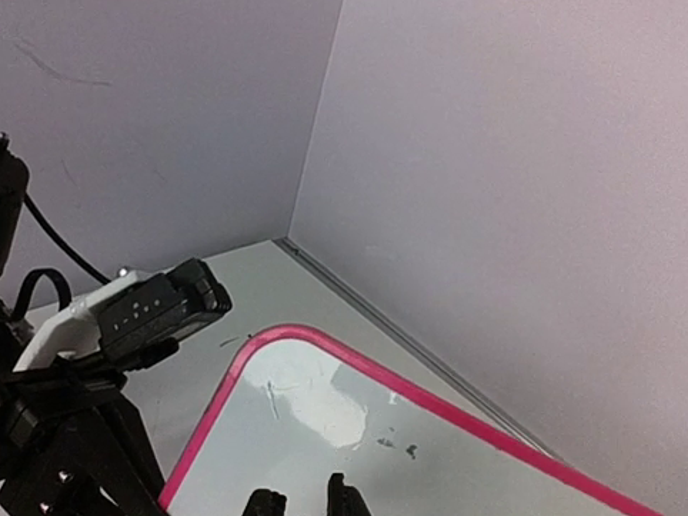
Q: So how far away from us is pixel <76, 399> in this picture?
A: 17.6 centimeters
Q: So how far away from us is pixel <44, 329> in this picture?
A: 17.8 centimeters
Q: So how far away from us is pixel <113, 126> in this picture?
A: 49.0 centimeters
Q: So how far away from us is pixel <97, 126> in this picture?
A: 47.6 centimeters
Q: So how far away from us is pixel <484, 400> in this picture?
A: 59.1 centimeters
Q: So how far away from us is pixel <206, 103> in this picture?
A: 56.6 centimeters
